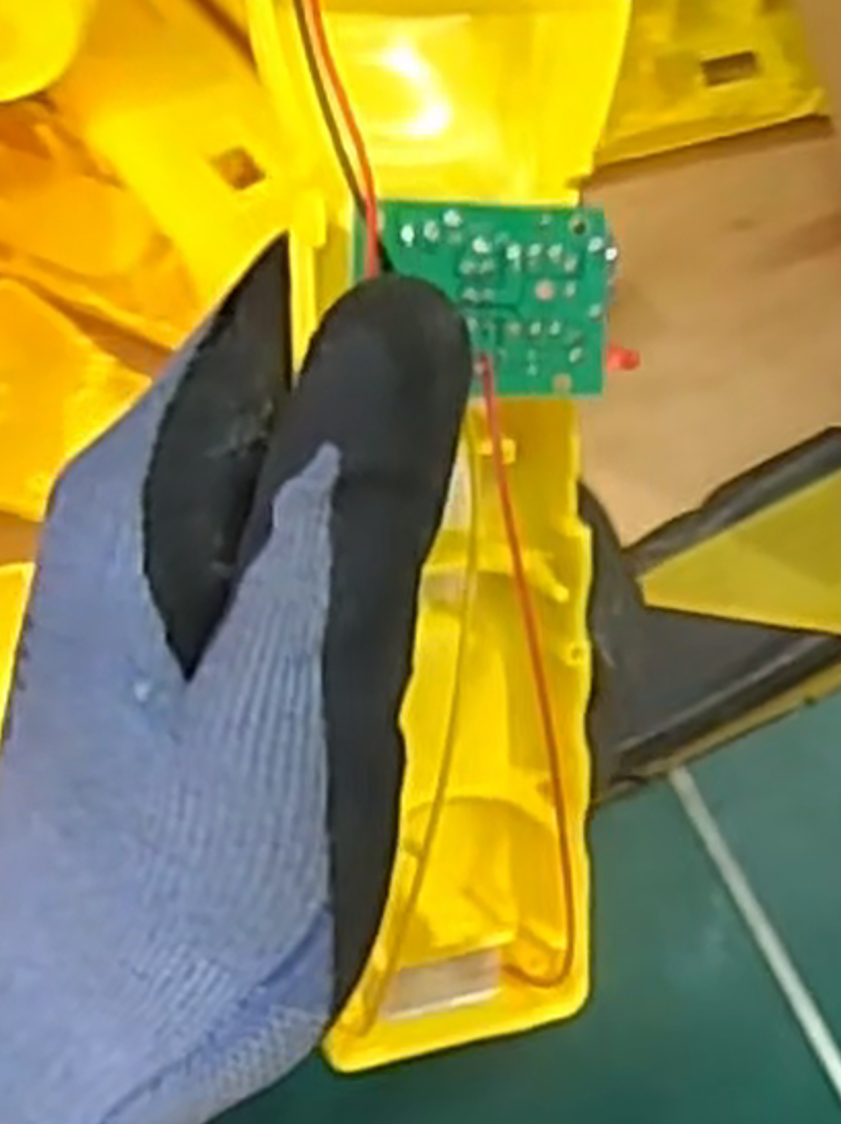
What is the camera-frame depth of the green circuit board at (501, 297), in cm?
21.6
